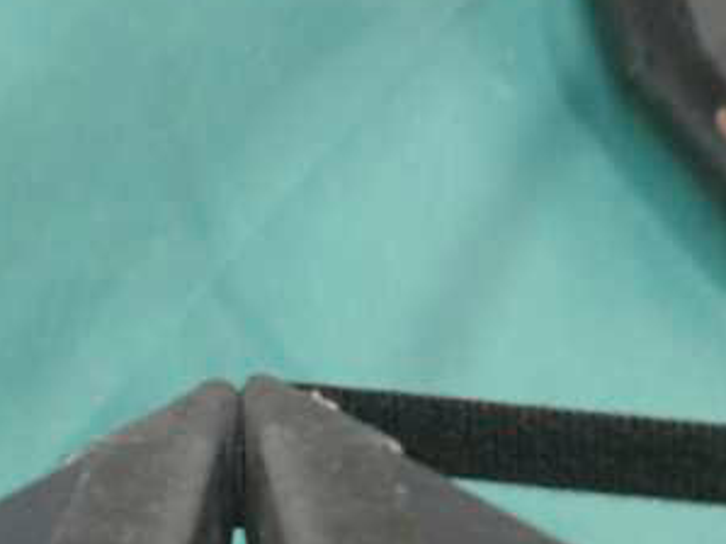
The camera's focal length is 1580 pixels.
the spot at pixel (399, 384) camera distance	41.4 centimeters
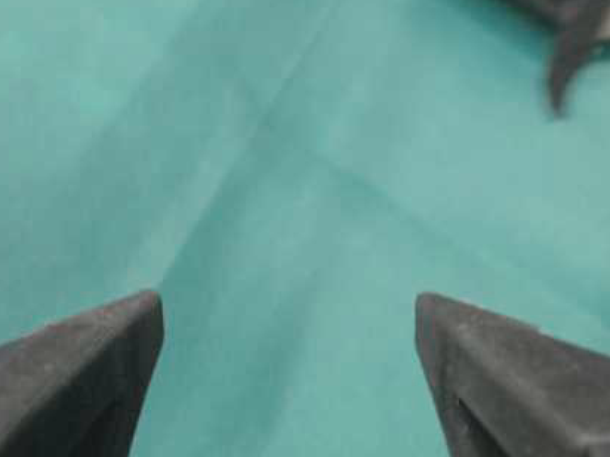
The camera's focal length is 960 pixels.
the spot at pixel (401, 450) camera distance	39.1 centimeters
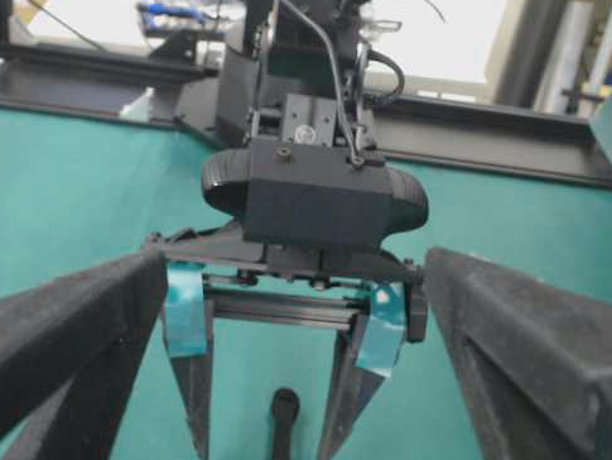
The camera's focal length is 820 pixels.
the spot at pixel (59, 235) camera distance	62.2 centimeters
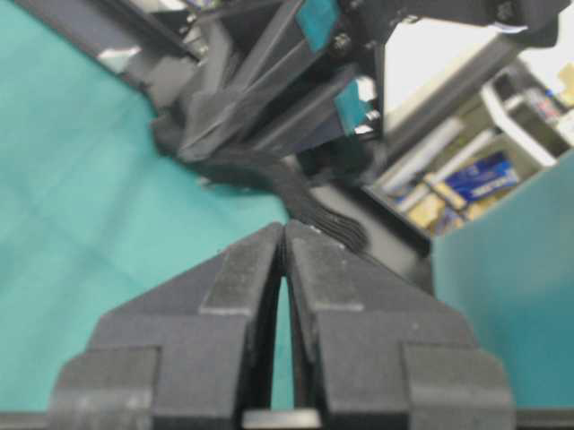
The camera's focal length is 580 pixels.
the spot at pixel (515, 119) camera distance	227.0 centimeters
